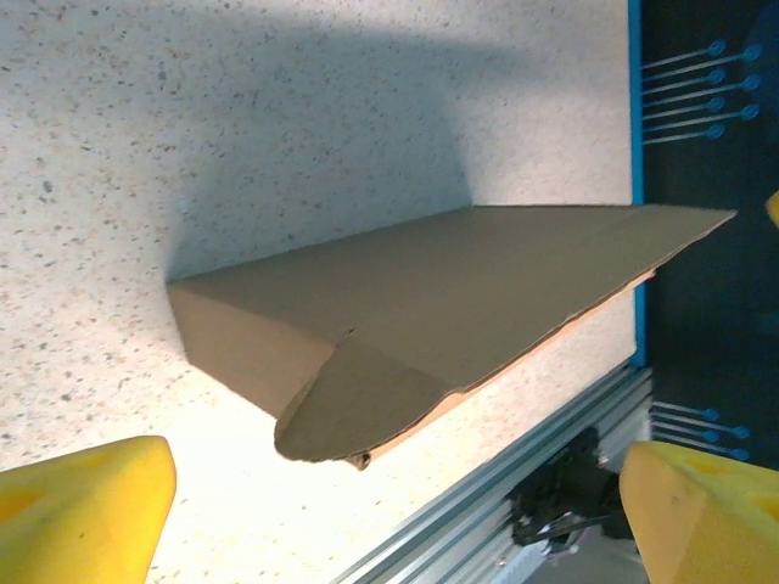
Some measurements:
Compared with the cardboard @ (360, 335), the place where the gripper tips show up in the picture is lower.
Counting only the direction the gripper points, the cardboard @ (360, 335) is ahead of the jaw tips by 65 mm.
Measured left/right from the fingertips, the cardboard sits 12 mm left.
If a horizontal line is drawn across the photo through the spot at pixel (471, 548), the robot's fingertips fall above it.
